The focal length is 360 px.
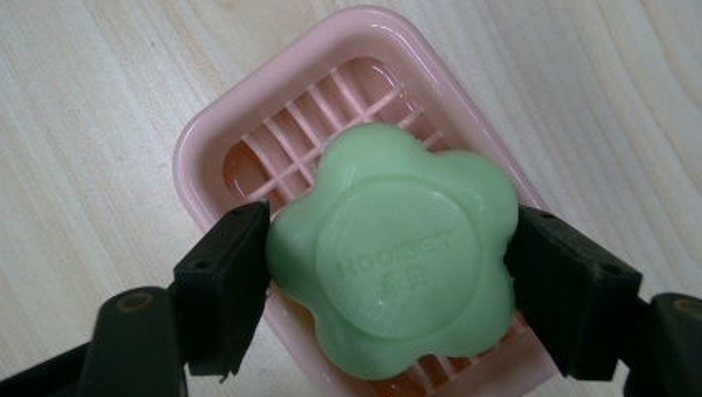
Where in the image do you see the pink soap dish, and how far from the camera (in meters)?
[250, 116], 0.106 meters

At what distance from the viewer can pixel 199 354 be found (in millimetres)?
69

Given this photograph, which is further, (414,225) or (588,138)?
(588,138)

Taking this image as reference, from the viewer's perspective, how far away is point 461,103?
0.101 m

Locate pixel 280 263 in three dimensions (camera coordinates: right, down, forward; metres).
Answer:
(-0.015, 0.014, 0.077)

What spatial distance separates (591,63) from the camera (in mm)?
129

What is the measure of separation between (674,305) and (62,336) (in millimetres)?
193

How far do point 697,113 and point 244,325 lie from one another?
0.166m

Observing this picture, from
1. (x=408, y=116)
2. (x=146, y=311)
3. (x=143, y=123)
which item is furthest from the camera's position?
(x=143, y=123)

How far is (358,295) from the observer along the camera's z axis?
0.070 m

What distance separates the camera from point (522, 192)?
9.4cm

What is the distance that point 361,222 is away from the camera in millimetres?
70

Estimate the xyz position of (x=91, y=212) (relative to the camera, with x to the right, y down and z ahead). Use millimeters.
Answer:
(-102, 6, 141)

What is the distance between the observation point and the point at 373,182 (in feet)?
0.228

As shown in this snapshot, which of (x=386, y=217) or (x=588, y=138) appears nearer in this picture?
(x=386, y=217)

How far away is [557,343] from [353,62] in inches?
3.58

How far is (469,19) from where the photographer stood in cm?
13.0

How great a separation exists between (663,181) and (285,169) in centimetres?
13.6
